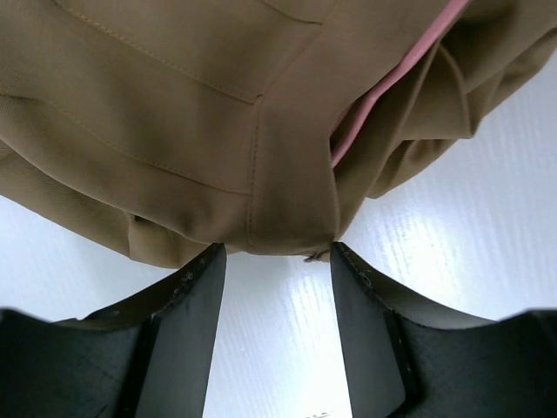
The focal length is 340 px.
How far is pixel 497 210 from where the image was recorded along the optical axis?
0.641ft

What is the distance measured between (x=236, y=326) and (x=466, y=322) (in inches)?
6.16

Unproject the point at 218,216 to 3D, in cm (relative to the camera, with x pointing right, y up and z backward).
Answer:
(-2.8, -0.2, -15.3)

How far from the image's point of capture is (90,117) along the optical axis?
0.14 metres

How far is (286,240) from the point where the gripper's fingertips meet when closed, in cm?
0.9

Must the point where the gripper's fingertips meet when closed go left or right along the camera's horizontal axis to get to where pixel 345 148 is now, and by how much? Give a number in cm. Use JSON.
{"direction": "right", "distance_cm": 3.0}

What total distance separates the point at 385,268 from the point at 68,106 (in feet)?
0.58

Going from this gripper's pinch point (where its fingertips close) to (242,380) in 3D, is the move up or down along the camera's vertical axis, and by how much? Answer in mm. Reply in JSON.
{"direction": "down", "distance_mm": 86}

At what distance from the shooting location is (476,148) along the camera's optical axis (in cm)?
18.9

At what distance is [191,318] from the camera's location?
9.6 centimetres

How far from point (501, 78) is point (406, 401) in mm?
164

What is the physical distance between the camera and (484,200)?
0.638 feet

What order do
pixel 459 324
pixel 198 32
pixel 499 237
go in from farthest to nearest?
pixel 499 237 → pixel 198 32 → pixel 459 324

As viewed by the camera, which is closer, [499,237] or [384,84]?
[384,84]

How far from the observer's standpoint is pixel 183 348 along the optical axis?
88 mm

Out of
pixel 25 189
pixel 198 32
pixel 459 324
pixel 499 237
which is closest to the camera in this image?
pixel 459 324

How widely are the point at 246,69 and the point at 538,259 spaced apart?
0.20 m

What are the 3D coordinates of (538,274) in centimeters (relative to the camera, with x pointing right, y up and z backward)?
(15.4, -3.8, -20.1)

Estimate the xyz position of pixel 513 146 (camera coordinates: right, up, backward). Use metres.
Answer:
(0.131, 0.037, -0.190)

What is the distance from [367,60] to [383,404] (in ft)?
0.38

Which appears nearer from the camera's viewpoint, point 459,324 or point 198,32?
point 459,324

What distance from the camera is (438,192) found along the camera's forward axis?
192 millimetres

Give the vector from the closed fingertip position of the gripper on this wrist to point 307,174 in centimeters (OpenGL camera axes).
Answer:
(1.3, 3.4, 0.4)

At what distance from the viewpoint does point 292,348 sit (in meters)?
0.20

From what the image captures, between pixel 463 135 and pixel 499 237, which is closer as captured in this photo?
pixel 463 135

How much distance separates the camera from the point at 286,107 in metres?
0.14

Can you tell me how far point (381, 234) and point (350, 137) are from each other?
0.233 feet
